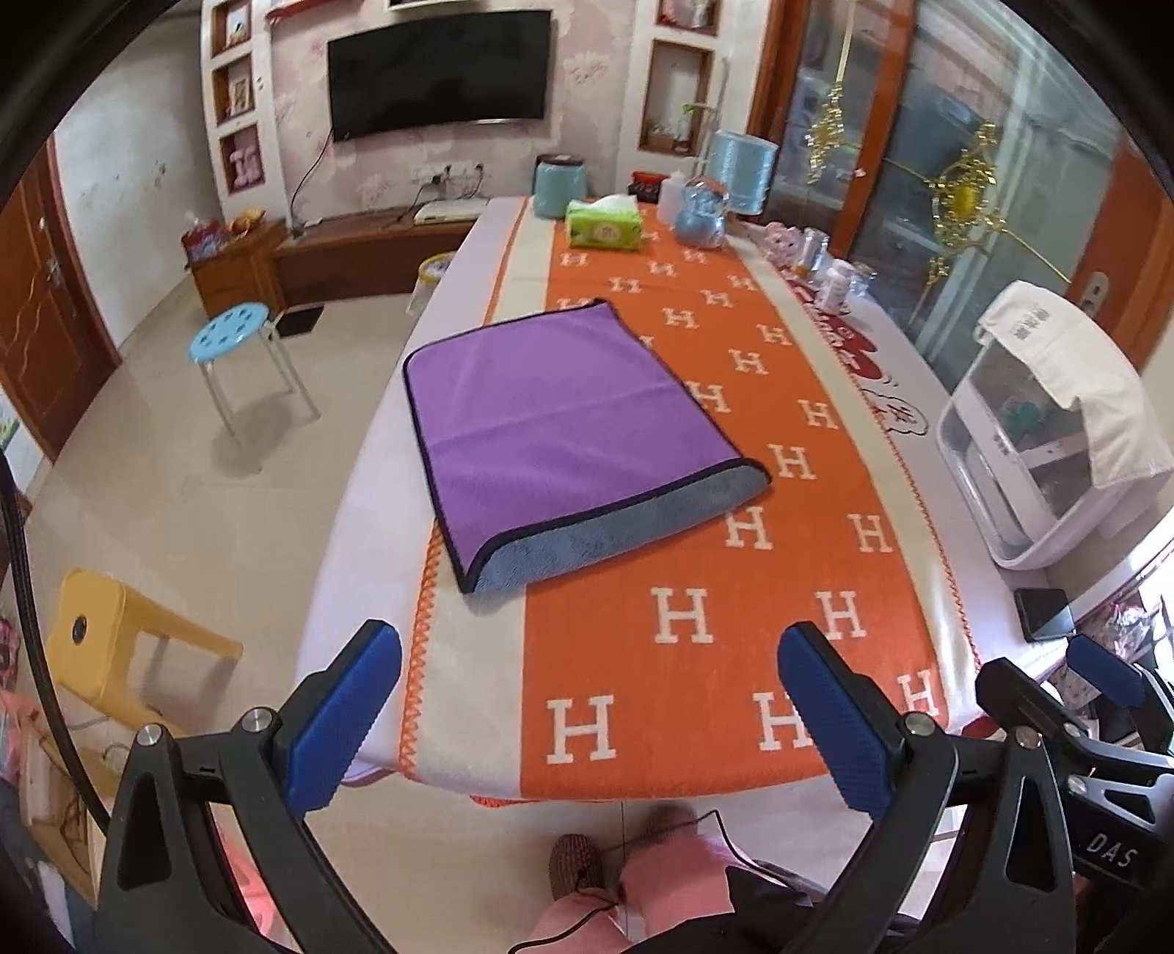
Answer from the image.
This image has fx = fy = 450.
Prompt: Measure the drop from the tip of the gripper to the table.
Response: About 19.3 centimetres

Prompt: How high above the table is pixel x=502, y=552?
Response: About 2.7 centimetres

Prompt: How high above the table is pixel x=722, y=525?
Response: About 0.0 centimetres

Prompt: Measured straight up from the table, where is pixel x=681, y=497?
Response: About 1.7 centimetres

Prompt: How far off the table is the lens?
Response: About 31.8 centimetres

